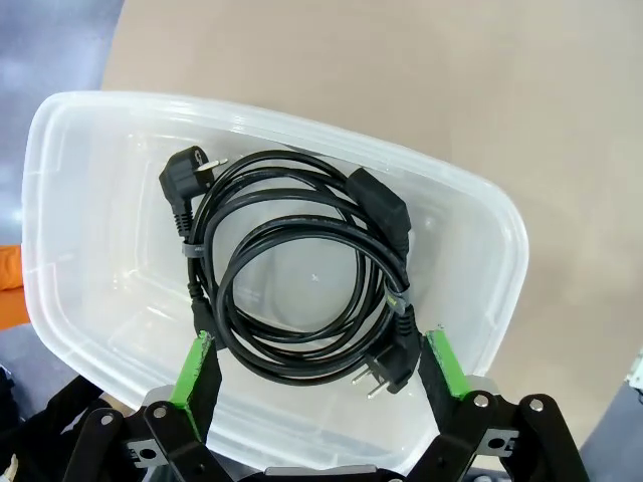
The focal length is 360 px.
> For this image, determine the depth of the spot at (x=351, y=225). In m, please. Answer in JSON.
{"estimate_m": 0.223}
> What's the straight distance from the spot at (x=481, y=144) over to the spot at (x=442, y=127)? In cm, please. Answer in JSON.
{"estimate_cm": 3.3}
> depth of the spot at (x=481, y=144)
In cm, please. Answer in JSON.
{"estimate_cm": 24.8}
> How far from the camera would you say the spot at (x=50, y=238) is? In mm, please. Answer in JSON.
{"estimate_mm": 241}
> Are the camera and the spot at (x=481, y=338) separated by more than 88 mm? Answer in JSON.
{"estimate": true}
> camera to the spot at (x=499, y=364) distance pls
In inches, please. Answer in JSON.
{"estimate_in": 11.1}
